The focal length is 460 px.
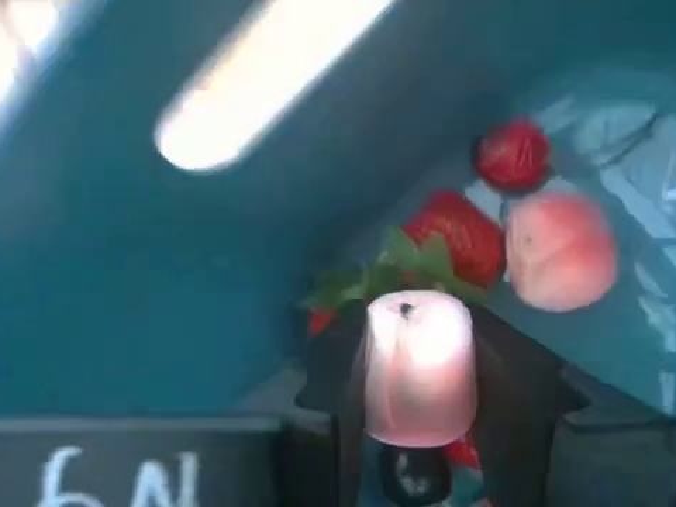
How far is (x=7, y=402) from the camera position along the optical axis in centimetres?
9.1

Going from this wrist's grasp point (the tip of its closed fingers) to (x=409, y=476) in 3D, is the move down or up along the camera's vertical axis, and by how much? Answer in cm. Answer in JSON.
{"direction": "down", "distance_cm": 5.1}

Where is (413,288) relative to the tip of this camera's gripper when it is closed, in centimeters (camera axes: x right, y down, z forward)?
(0.1, -0.9, 1.2)

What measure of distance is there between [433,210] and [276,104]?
54 millimetres

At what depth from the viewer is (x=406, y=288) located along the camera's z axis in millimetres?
121

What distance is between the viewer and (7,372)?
3.54 inches

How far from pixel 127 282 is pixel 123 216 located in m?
0.017

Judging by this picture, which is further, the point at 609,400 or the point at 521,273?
the point at 521,273

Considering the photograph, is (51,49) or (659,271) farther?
(659,271)

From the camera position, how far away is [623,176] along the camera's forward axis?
128 millimetres

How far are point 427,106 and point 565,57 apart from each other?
0.042 m

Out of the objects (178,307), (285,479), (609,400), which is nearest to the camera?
(285,479)

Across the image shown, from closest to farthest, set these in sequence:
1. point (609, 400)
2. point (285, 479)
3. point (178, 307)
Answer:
point (285, 479) → point (609, 400) → point (178, 307)

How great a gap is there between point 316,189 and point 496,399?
0.222 feet

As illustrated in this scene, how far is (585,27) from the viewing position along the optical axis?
108 millimetres

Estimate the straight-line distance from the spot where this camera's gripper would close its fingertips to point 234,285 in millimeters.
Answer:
52

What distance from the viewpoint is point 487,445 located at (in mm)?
83

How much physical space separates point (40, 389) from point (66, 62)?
64 mm

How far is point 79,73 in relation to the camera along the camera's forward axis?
69mm

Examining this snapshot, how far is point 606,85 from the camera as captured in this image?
0.127 metres

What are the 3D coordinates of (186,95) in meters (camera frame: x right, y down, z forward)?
(-0.026, -0.028, 0.082)

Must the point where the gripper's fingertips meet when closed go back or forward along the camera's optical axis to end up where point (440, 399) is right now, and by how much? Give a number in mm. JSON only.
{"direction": "back", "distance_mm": 21}

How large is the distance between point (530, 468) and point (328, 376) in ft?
0.111

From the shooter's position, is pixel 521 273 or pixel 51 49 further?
pixel 521 273

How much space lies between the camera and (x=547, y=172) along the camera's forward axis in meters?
0.133

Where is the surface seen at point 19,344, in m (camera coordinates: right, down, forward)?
(-0.060, 0.017, 0.090)

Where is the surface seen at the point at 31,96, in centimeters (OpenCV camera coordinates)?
(-4.4, -2.3, 7.0)
